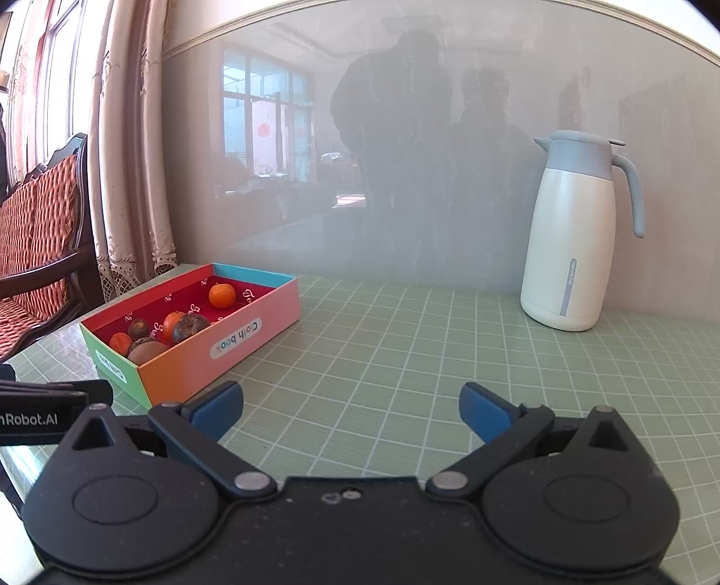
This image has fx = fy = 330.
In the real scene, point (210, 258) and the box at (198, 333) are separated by 19.9 inches, point to point.
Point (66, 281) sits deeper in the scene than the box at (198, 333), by 14.7 inches.
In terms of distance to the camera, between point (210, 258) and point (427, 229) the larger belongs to point (210, 258).
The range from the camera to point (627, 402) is 10.2 inches.
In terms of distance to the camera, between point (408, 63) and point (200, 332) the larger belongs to point (408, 63).
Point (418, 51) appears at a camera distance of 17.2 inches.
